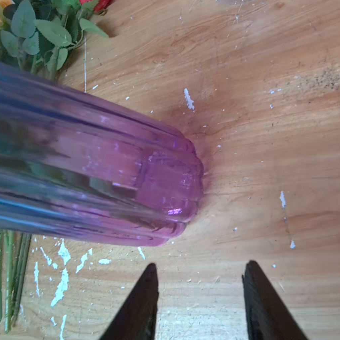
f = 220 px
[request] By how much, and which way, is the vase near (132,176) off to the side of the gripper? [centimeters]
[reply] left by 4.3
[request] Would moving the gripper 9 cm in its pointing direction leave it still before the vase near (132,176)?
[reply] no
